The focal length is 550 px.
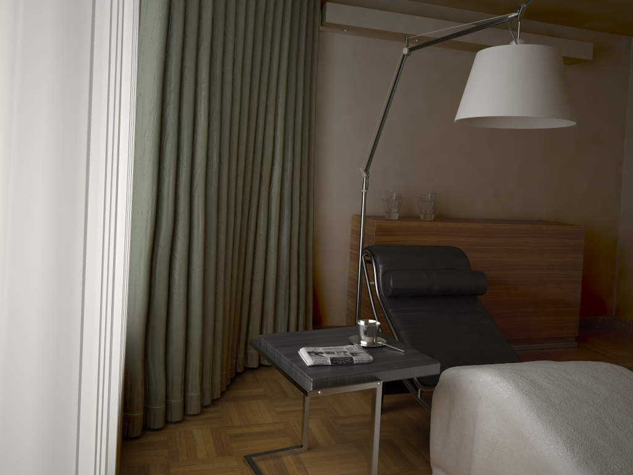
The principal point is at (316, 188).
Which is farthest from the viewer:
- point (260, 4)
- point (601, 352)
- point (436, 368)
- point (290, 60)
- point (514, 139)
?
point (514, 139)

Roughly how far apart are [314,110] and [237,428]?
6.44ft

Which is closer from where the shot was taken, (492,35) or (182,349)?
(182,349)

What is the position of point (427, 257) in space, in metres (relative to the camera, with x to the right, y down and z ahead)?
(0.60, 0.38, 2.97)

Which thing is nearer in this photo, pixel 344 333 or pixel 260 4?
pixel 344 333

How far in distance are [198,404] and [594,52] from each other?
406 cm

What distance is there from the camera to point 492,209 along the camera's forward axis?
427 centimetres

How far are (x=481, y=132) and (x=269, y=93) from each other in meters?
1.89

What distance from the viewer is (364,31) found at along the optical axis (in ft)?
12.2

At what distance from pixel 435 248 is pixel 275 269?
3.09 ft

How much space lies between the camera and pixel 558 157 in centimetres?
444

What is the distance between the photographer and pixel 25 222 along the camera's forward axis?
0.31m

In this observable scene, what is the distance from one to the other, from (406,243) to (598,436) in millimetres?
1982

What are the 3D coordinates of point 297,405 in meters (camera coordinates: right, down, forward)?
(-0.10, 1.10, 2.76)

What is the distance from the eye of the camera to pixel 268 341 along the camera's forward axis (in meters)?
2.10

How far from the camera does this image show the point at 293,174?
3.39 m

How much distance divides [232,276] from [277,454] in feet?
3.13

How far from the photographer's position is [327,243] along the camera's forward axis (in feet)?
12.7

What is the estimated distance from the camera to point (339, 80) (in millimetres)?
3851

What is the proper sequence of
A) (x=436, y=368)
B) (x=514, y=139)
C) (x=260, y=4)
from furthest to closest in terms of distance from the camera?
(x=514, y=139)
(x=260, y=4)
(x=436, y=368)

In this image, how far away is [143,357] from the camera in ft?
7.68

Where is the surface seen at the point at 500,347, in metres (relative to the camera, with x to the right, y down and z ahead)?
(0.89, 0.77, 2.64)

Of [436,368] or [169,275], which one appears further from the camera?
[169,275]
